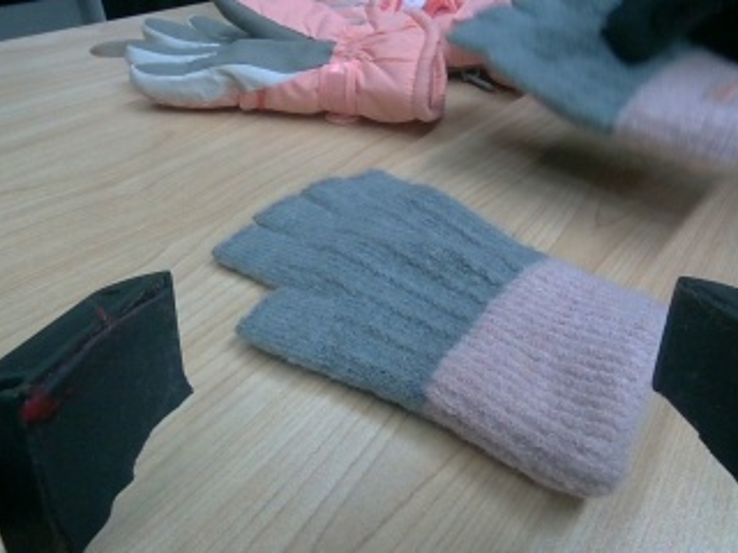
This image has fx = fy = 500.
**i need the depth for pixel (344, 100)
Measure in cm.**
It's 28.4 cm away.

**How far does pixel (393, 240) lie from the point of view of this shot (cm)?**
I'd estimate 19.6 cm.

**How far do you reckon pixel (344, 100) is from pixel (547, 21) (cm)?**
Roughly 11.2 cm in a straight line.

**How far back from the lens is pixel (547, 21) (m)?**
0.238 m.

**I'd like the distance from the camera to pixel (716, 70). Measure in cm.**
Its depth is about 22.2 cm.

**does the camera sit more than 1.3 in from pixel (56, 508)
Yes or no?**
Yes

